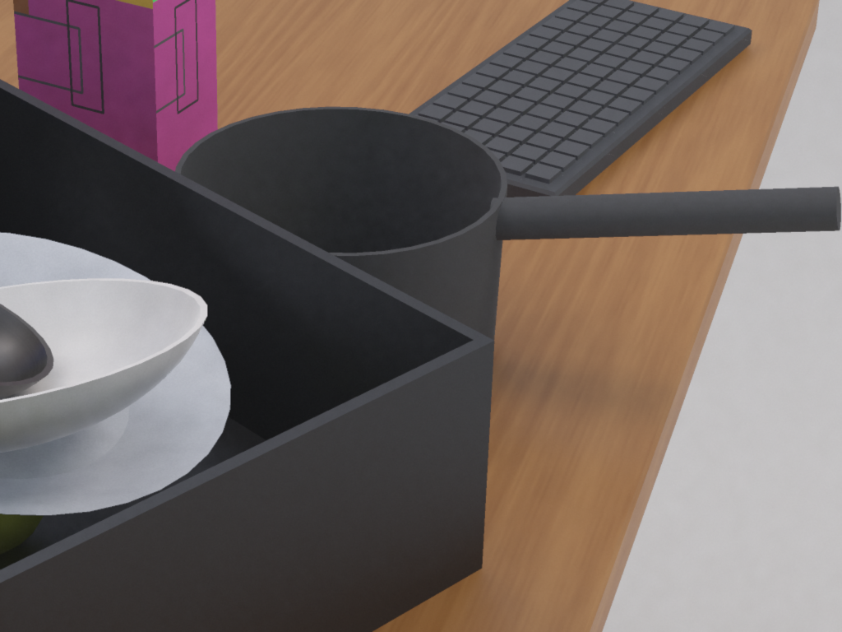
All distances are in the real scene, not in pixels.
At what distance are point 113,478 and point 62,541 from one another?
13.9 centimetres

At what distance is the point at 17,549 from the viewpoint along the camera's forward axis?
3.326 feet

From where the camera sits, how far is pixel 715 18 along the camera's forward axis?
1.591 m

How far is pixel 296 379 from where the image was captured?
1.061 metres

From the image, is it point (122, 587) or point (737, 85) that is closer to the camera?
point (122, 587)

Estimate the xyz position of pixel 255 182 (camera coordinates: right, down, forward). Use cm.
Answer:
(-9.0, -7.3, 121.8)

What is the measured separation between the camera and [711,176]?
1.372 meters

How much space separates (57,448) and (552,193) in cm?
43.0

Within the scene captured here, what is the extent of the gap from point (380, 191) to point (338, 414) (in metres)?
0.350

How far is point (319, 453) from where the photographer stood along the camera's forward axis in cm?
90.1

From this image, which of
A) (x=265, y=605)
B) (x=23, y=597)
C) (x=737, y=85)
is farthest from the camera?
(x=737, y=85)

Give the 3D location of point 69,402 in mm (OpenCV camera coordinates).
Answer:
(-137, 34, 872)

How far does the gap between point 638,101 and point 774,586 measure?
115.1cm

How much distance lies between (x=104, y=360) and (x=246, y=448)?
0.120 metres

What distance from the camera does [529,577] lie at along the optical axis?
1.012 metres

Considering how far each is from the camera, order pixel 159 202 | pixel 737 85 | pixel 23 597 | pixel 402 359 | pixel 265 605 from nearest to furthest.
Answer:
pixel 23 597, pixel 265 605, pixel 402 359, pixel 159 202, pixel 737 85

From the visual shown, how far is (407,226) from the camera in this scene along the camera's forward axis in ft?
4.066

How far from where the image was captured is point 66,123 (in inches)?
44.54

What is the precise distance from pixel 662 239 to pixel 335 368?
32.5 cm

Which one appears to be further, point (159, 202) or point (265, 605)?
point (159, 202)

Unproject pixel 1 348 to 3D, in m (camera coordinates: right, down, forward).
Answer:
(-0.188, 0.015, 1.004)

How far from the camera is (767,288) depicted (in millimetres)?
3047
